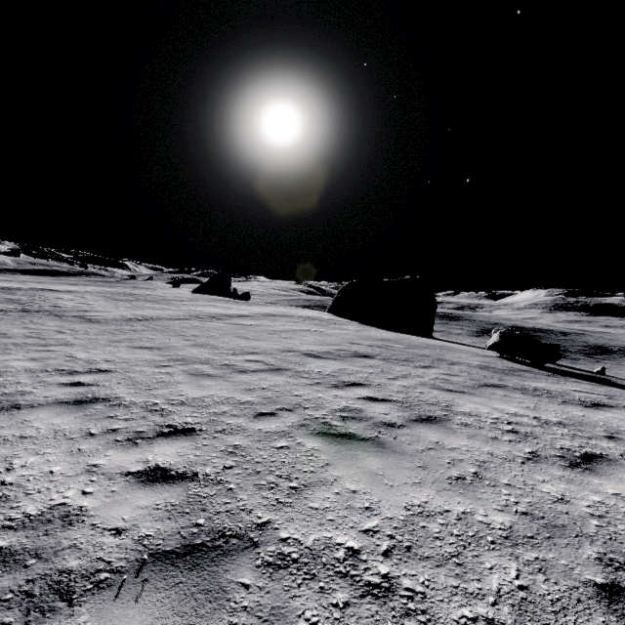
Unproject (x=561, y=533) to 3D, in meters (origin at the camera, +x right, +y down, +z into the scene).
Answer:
(2.27, 2.02, 2.86)

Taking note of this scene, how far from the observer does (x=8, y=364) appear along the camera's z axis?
7250 mm

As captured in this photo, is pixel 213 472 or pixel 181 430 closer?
pixel 213 472

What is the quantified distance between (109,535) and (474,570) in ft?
9.31

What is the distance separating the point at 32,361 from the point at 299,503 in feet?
26.8

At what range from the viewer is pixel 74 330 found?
42.0ft

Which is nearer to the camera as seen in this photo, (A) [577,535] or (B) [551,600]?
(B) [551,600]

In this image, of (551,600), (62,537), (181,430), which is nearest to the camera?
(551,600)

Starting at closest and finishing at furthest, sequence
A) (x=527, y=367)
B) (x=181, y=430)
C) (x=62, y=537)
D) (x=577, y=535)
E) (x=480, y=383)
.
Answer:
1. (x=62, y=537)
2. (x=577, y=535)
3. (x=181, y=430)
4. (x=480, y=383)
5. (x=527, y=367)

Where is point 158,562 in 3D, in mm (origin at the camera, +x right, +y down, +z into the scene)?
(-1112, 1804, 2260)

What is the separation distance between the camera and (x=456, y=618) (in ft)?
6.61

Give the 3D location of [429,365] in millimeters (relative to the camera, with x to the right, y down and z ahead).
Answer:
(3904, 1780, 10453)

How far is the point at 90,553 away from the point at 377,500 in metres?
2.43

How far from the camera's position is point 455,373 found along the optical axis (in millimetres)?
9484

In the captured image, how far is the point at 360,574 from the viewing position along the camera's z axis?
7.48 feet

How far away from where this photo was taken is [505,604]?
2.14 m

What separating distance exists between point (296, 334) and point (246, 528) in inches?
500

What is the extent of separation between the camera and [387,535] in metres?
2.67

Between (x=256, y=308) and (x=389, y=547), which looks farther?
(x=256, y=308)

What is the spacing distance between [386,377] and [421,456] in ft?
13.6

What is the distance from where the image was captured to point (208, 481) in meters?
3.22

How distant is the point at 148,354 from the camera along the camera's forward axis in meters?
9.09

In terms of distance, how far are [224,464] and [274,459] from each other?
585 mm
